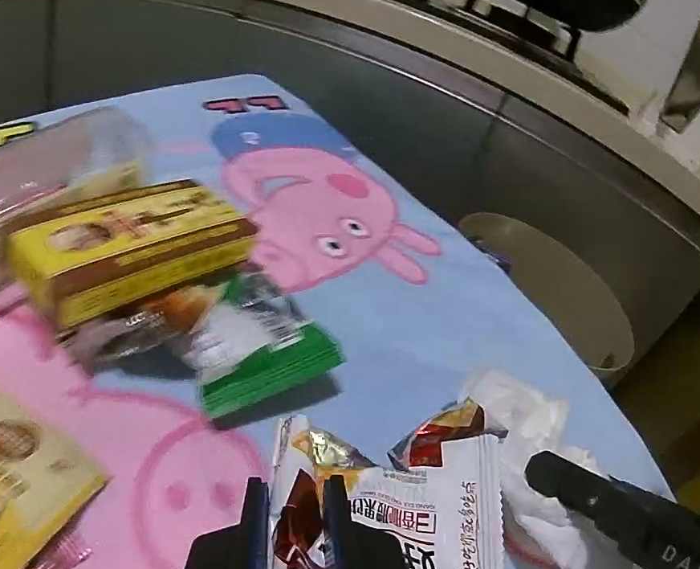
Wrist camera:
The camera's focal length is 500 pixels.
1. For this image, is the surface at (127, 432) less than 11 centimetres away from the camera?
Nope.
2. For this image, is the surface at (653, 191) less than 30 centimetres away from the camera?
Nope.
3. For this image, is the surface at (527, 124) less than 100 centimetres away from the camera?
Yep.
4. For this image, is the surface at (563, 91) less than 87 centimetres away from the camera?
Yep.
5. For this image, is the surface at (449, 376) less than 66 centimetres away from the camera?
Yep.
